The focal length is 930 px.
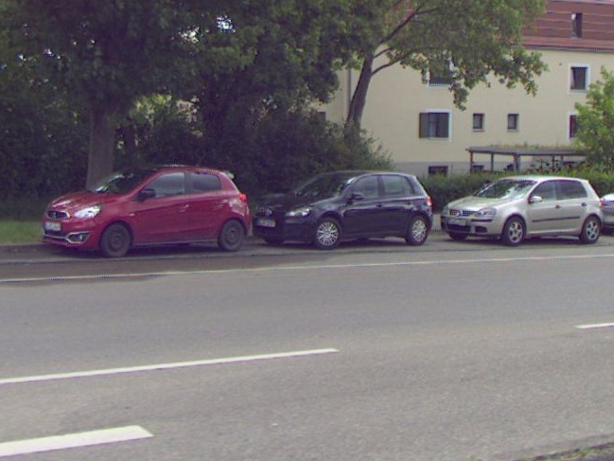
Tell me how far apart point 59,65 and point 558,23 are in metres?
43.9

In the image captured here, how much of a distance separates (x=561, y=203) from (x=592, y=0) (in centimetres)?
3882

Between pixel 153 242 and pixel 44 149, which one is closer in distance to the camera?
pixel 153 242

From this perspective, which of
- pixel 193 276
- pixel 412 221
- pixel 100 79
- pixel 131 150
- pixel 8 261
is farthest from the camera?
pixel 131 150

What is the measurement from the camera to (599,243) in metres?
19.4

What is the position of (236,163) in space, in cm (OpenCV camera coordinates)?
(-225, -204, 2912)

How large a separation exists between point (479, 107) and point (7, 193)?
114ft

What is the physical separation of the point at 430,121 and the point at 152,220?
38.0 metres

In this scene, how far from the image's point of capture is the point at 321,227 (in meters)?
17.7

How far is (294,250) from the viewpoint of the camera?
16.0m

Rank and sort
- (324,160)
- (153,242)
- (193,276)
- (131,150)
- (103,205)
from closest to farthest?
(193,276) → (103,205) → (153,242) → (131,150) → (324,160)

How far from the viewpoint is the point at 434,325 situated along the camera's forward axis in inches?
357

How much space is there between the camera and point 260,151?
96.0ft

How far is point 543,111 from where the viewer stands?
2161 inches

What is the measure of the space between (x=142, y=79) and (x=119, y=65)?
587 millimetres

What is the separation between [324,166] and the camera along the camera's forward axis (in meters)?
29.8

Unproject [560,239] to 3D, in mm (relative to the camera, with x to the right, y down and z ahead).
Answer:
(5434, 148, 20702)

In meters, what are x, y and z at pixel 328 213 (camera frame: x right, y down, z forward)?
(0.39, -0.33, 17.82)

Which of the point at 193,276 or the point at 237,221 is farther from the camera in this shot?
the point at 237,221

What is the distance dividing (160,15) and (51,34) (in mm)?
2037

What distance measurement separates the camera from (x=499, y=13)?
3196 cm

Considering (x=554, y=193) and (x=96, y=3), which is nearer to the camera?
(x=96, y=3)

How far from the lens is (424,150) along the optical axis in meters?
51.4
